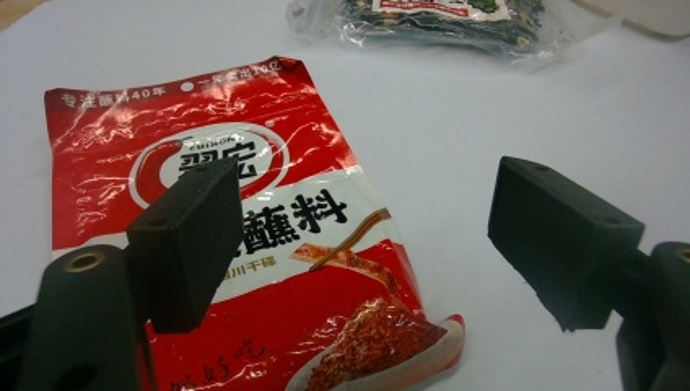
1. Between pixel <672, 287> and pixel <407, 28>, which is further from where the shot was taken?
Pixel <407, 28>
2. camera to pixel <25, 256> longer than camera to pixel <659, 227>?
No
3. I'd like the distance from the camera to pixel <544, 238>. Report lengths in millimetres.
Approximately 85 mm
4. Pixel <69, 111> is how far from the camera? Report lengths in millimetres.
Approximately 199 mm
